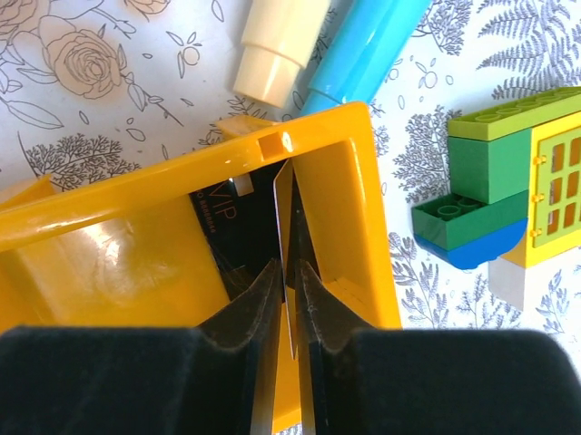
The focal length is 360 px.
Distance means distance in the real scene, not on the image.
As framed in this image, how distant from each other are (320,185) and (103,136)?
0.331 feet

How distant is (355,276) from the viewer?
154mm

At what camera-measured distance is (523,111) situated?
8.11 inches

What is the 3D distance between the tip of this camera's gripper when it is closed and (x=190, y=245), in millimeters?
65

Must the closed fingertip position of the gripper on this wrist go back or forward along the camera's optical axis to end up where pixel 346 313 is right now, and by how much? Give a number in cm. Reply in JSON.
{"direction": "back", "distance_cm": 5.9}

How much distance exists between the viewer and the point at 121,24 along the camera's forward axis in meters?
0.150

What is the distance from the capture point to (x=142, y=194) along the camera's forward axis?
100 millimetres

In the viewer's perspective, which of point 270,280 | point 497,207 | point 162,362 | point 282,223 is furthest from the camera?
point 497,207

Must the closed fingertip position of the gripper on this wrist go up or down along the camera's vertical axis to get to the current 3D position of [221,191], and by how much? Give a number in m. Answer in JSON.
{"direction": "up", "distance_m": 0.034}

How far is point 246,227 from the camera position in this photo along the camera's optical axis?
186mm

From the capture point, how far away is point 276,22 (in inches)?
5.71

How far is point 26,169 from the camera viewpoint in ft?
0.508

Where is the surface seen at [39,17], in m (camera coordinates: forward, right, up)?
(0.141, -0.100, 0.081)

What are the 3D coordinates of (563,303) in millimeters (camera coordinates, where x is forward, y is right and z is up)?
(323, 250, -75)

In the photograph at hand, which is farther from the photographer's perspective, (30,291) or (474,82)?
(474,82)

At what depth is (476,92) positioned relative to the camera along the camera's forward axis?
22.0 cm

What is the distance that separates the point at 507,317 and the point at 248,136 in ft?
0.983

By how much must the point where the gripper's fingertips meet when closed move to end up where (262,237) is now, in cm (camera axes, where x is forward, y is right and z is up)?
(4.1, -1.4, 1.1)

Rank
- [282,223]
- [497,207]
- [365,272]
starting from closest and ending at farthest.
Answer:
1. [365,272]
2. [282,223]
3. [497,207]

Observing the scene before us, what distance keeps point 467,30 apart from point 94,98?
0.203m

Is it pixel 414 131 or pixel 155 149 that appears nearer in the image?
pixel 155 149

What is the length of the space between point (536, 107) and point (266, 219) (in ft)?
0.562

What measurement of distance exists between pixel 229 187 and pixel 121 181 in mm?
80

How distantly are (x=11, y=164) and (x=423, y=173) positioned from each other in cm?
21.8

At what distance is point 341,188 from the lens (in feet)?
0.441

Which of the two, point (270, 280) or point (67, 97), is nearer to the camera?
point (270, 280)

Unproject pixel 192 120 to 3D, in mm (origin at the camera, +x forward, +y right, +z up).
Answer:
(171, -47, 49)
